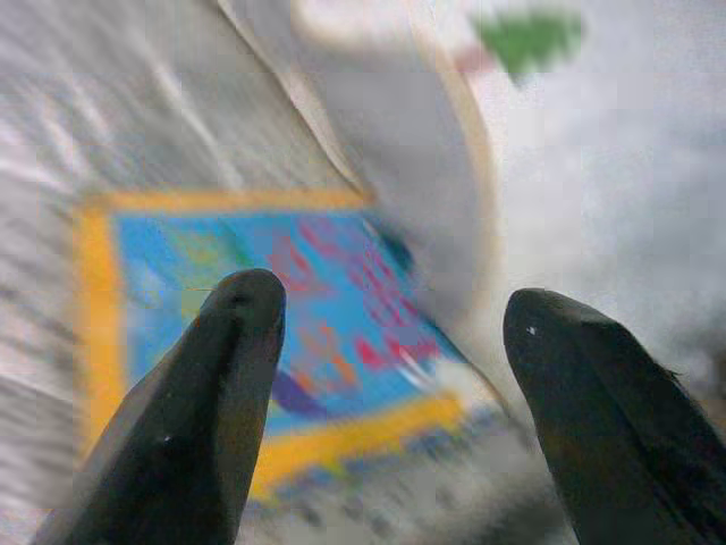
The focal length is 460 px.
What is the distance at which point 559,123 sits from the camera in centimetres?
18.4

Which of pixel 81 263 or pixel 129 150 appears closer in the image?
pixel 81 263

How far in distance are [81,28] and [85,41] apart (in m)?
0.020

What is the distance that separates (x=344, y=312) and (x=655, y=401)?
0.574 ft

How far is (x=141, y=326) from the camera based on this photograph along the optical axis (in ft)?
0.635

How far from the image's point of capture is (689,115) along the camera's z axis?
0.628 feet

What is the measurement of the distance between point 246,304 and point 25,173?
221 mm

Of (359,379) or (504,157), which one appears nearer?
(504,157)

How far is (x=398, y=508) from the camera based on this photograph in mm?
179

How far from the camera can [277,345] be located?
9.7 centimetres

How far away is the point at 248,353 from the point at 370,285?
6.84 inches

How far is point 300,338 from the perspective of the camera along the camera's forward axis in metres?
0.212

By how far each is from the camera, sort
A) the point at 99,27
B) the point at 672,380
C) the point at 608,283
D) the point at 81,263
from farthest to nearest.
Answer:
the point at 99,27, the point at 81,263, the point at 608,283, the point at 672,380

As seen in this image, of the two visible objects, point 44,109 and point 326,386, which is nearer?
point 326,386

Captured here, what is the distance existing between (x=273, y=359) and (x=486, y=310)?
115mm

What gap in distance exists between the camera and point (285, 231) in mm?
259

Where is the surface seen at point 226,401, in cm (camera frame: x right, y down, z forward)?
(-2.0, 1.9, 6.5)

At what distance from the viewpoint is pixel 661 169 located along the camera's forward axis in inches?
7.33

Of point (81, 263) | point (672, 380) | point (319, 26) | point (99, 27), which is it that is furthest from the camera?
point (99, 27)

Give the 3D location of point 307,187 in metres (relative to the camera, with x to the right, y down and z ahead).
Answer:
(-0.037, -0.053, 0.292)

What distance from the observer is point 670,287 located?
192mm

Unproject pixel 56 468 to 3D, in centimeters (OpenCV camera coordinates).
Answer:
(-10.4, 6.6, 15.3)
